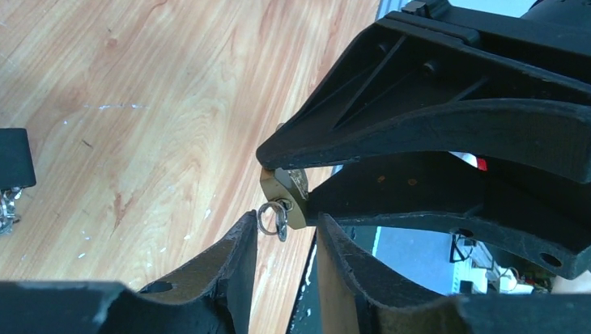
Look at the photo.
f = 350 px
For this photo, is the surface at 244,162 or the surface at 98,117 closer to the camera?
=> That's the surface at 98,117.
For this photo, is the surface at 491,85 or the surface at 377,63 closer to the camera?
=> That's the surface at 491,85.
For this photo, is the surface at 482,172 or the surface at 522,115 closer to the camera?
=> That's the surface at 522,115.
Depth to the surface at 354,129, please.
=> The camera is 5.4 inches from the surface at 354,129.
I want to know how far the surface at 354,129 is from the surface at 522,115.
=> 2.3 inches
